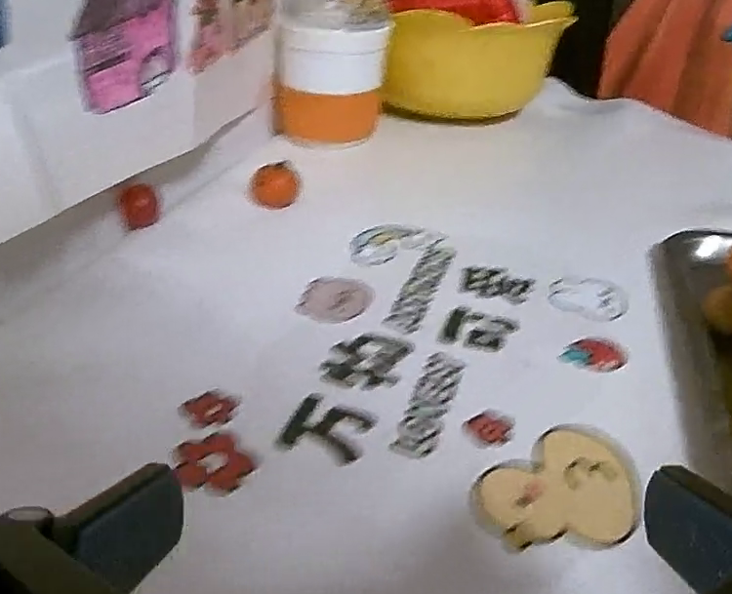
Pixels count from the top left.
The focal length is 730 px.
Input: Give the 3D distance separating the point at (169, 257) and the point at (652, 396). Answer in cm.
Output: approx. 25.1 centimeters
Input: Give the 3D distance separating the point at (62, 282) and the point at (672, 24). Answer in cm.
Output: approx. 82.7 centimeters
Input: Give the 3D distance separating the point at (412, 533) and the point at (166, 101). Answer in cm.
Output: approx. 27.6 centimeters
Input: Which one is less deep in the scene, the point at (652, 396) or the point at (166, 101)?
Output: the point at (652, 396)
Input: What depth would a depth sensor at the camera report for the point at (169, 257), in cm?
Output: approx. 37.7 centimeters
Input: What's the depth of the point at (62, 282) in this frame, in cm?
Output: approx. 34.6 centimeters
